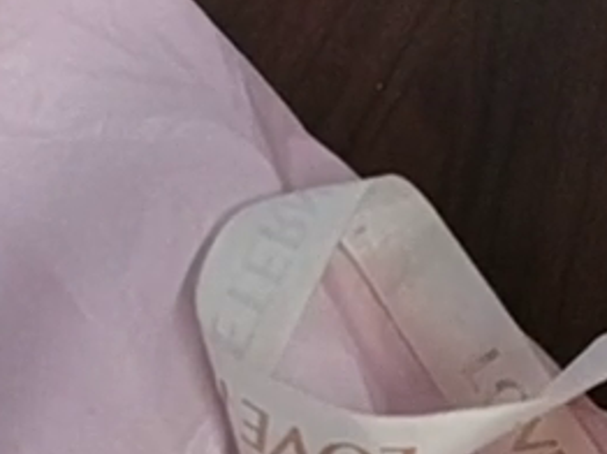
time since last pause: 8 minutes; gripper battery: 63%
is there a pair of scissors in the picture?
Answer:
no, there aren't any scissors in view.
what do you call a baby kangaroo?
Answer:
a joey
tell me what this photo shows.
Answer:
a looped whitish ribbon with lettering on it lies against a pale pink, softly creased material, with a dark brown surface behind.
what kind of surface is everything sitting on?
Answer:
a dark brown, wood-look surface
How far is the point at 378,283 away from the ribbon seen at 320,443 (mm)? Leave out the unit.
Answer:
51
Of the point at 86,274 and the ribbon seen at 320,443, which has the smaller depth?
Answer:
ribbon seen at 320,443
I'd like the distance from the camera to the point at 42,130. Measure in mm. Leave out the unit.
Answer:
192
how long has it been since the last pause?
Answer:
8 minutes
